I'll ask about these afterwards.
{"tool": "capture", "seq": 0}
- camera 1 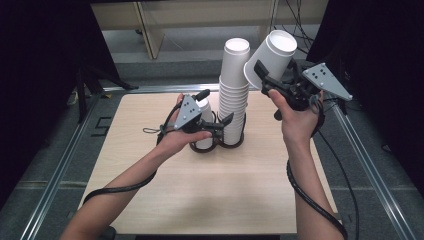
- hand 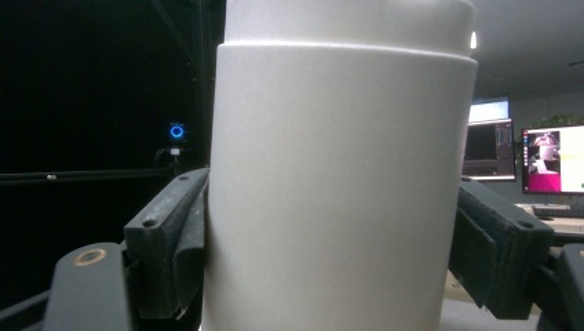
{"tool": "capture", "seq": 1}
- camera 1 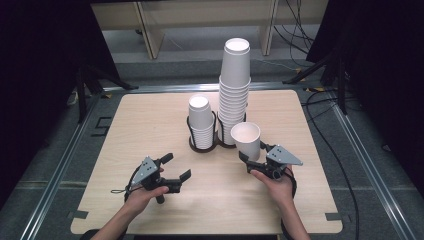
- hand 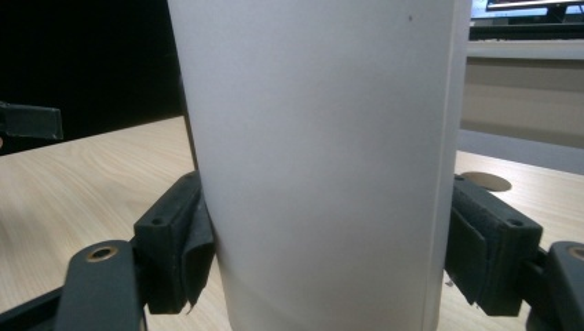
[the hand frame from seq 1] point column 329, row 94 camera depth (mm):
45
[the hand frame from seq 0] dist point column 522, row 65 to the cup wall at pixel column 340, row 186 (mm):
5529
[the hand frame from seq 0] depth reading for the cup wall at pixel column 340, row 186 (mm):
59
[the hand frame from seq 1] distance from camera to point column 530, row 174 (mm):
326
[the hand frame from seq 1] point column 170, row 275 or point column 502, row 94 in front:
point column 170, row 275
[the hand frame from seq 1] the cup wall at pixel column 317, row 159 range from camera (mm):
49
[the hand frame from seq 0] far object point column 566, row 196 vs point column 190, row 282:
point column 566, row 196
